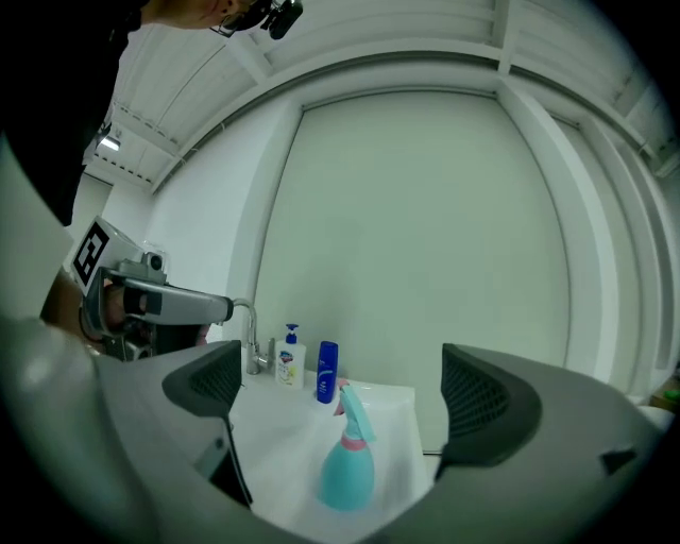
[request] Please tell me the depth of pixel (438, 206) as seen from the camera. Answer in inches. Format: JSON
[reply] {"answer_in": 23}
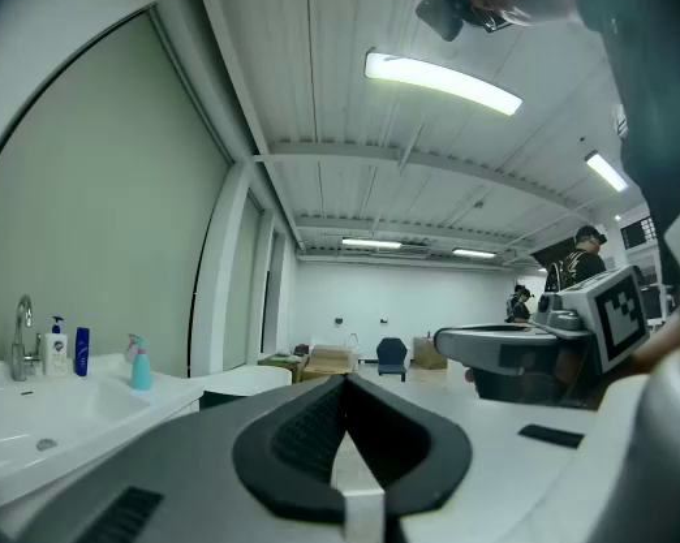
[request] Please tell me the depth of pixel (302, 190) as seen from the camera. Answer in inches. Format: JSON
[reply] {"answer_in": 113}
